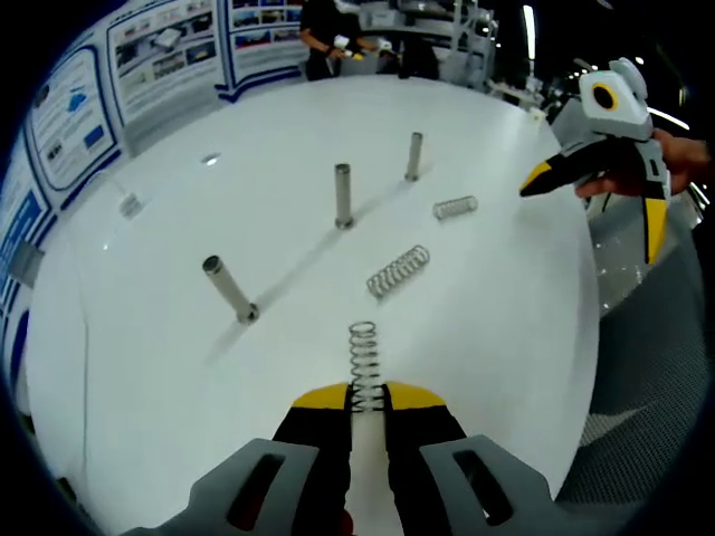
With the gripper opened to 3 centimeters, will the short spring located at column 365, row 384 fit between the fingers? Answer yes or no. Yes
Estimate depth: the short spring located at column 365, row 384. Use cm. 12.9 centimeters
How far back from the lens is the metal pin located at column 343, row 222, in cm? 20.3 centimeters
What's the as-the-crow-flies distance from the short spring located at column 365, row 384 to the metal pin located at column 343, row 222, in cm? 13.4 centimeters
